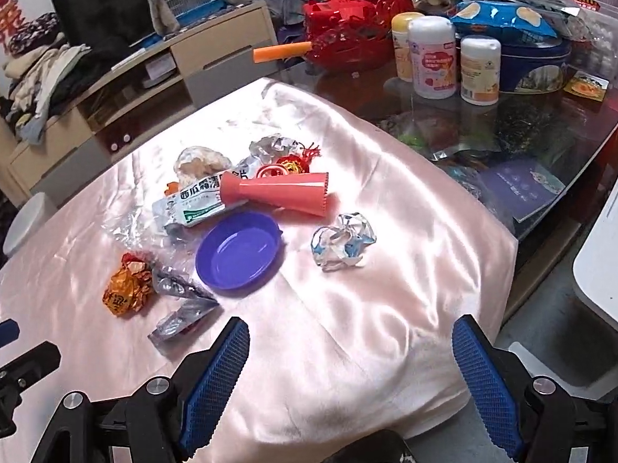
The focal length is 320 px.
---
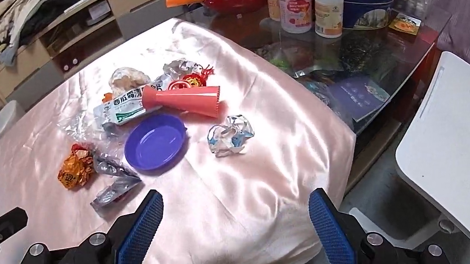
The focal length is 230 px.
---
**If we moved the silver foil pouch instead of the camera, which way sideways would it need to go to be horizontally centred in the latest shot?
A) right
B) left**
A

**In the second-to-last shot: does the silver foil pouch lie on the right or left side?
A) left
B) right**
A

